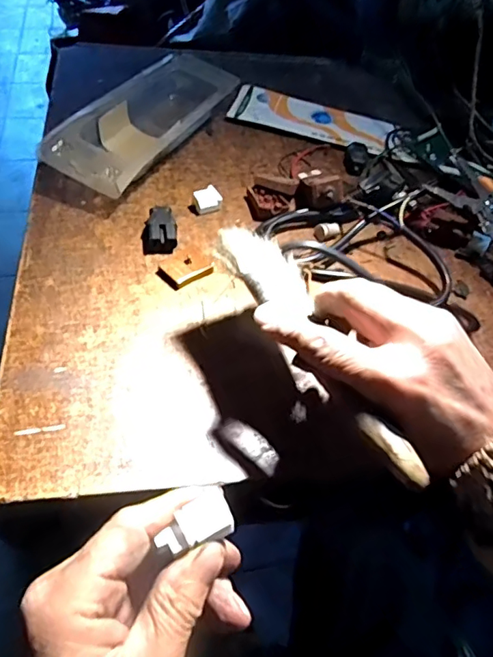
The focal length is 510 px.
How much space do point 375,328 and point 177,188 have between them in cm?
28.9

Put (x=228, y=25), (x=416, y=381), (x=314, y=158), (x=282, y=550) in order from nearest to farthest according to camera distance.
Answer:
(x=416, y=381), (x=314, y=158), (x=282, y=550), (x=228, y=25)

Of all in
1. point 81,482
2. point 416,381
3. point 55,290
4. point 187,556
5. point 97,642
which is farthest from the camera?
point 55,290

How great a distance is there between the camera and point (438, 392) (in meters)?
0.26

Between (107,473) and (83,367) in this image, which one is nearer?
(107,473)

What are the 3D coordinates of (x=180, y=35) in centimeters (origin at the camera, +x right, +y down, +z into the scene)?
(-23.4, -103.8, 181.0)

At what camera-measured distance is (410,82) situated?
70.6 cm

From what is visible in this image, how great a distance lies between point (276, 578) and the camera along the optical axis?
2.944 feet

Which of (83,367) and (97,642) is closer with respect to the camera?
(97,642)

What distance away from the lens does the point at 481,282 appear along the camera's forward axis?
464mm

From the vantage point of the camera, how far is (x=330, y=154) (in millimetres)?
570

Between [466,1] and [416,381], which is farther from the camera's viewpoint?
[466,1]

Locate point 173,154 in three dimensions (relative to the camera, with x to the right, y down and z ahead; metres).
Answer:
(-0.076, -0.182, 0.531)

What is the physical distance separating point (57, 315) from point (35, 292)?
29 millimetres

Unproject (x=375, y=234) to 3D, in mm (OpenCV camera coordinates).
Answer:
(124, -90, 490)

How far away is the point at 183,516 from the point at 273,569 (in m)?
0.76

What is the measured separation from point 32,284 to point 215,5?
166.5cm

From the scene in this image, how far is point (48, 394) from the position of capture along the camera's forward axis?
33.6cm

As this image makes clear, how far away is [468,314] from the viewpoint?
0.42m

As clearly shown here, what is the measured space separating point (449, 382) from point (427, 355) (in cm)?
2.1

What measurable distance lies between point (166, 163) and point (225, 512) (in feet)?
1.27

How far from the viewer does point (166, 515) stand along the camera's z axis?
0.23m

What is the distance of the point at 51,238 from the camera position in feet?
1.40
